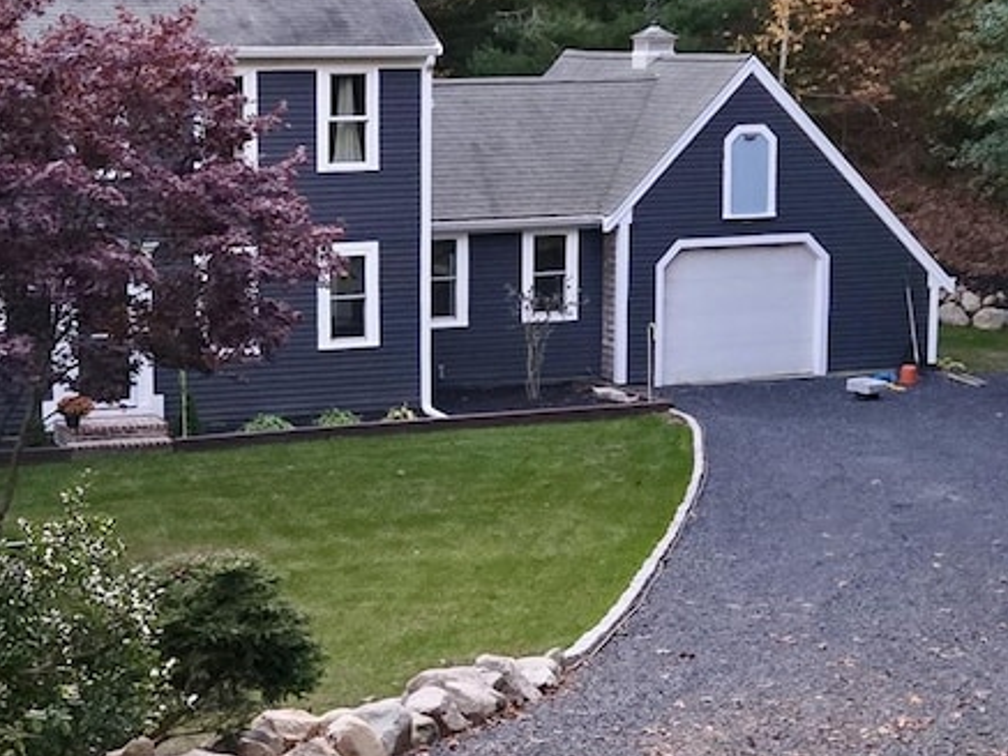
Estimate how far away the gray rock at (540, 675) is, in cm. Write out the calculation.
Edges: (515, 666), (561, 666)
Real span ≈ 30.8 cm
Span in pixels = 561 - 515 = 46 px
Focal length ≈ 1770 px
Depth = focal length · real span / span in pixels = 1770 · 30.8 / 46 = 1185.1 cm
